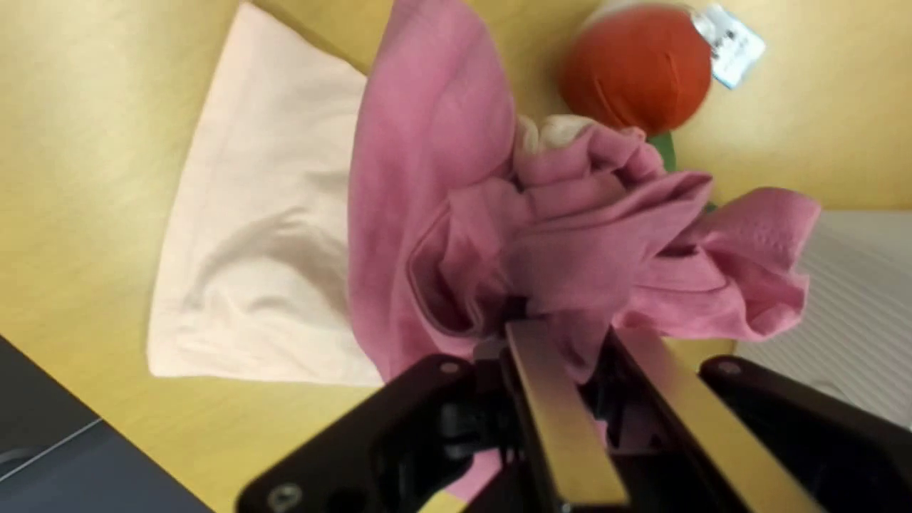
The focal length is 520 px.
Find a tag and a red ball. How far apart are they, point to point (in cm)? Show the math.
Tag: pixel (736, 43), depth: about 32.8 cm
Red ball: pixel (635, 79), depth: about 27.7 cm
Difference in the image plane: about 9.0 cm
Depth difference = 32.8 - 27.7 = 5.1 cm
Total distance = sqrt(difference in the image plane^2 + depth difference^2) = sqrt(9.0^2 + 5.1^2) = 10.3 cm
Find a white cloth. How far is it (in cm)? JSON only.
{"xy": [248, 321], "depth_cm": 38.0}
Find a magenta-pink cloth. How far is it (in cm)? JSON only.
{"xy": [565, 226], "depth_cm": 13.6}
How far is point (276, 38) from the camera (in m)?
0.311
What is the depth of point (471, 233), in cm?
14.1
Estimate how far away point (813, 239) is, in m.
0.358
